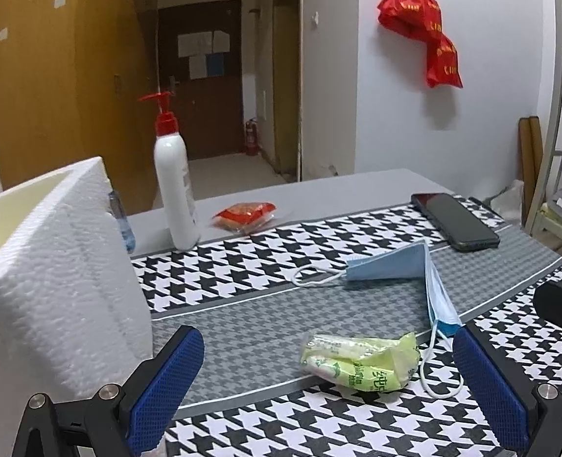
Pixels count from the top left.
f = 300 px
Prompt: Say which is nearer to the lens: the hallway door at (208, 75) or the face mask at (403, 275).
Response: face mask

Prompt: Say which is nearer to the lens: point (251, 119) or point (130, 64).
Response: point (130, 64)

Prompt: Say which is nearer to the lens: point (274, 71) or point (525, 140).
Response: point (525, 140)

